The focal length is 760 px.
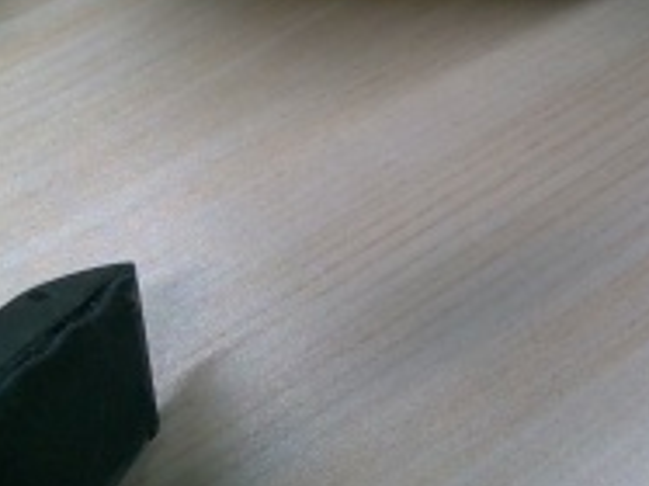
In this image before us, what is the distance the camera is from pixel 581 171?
0.109 m

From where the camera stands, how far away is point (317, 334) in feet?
0.341

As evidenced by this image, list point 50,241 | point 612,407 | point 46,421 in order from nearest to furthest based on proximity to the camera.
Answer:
point 46,421
point 612,407
point 50,241

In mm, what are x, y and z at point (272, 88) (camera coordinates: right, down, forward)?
(-8, -25, 124)

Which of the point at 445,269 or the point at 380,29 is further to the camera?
the point at 380,29

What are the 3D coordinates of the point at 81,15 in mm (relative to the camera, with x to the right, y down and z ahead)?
(-40, -39, 137)

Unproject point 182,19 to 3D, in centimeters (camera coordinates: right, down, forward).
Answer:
(-2.3, -3.8, 13.4)

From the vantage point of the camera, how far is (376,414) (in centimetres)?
9.8

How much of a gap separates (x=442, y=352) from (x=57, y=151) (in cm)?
6.8

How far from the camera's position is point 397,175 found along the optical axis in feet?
0.372

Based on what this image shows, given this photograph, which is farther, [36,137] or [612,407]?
[36,137]

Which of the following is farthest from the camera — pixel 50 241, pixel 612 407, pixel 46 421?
pixel 50 241

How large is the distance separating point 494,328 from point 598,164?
1.22 inches

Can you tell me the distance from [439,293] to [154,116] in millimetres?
54

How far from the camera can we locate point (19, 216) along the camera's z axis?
0.393ft

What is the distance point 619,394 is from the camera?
93 mm

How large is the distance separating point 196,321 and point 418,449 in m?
0.035

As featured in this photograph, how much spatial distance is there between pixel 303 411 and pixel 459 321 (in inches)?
0.94

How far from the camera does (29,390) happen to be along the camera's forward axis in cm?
6.9

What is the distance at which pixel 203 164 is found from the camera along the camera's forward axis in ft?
0.392

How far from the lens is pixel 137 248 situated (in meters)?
0.114

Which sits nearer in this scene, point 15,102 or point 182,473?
point 182,473

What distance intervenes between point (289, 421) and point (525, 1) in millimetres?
79
